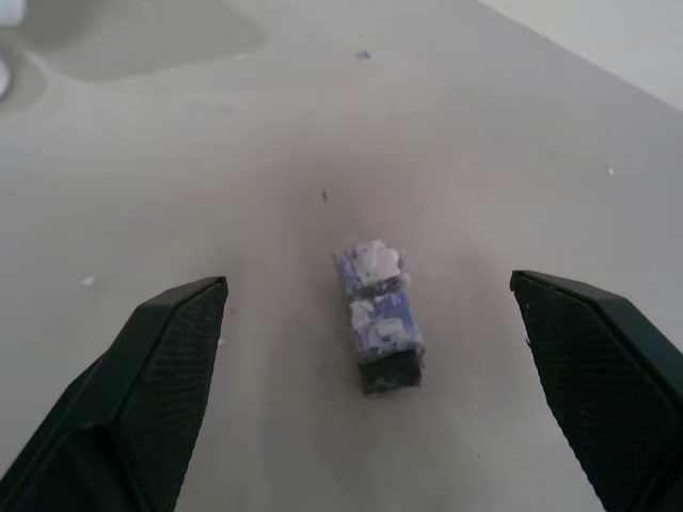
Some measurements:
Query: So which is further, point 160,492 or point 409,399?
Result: point 409,399
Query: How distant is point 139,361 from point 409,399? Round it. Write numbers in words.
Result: seven centimetres
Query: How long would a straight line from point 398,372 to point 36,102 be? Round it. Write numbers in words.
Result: seventeen centimetres
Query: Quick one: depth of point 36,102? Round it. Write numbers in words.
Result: sixteen centimetres
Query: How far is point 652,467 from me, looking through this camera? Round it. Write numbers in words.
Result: six centimetres
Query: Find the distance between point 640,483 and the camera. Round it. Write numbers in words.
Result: six centimetres
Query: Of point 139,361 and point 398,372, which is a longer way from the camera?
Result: point 398,372
